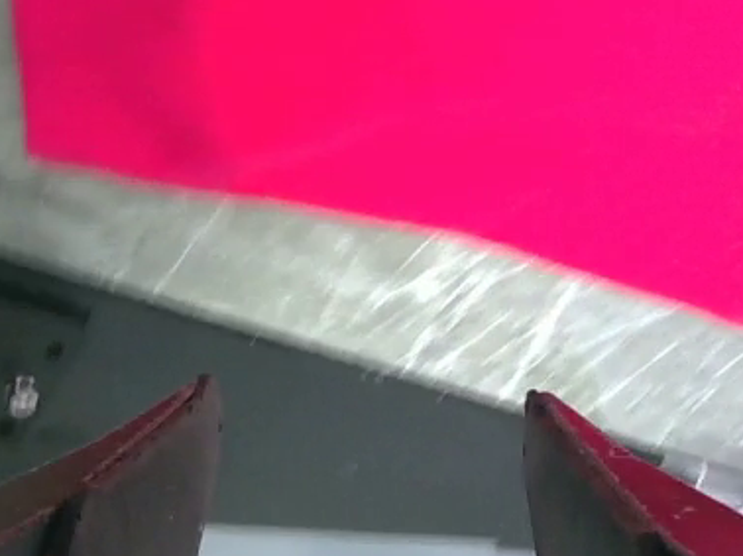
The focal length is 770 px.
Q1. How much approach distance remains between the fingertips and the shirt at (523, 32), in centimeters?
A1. about 19.7 centimeters

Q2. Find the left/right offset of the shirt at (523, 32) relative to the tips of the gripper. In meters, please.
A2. 0.051 meters right

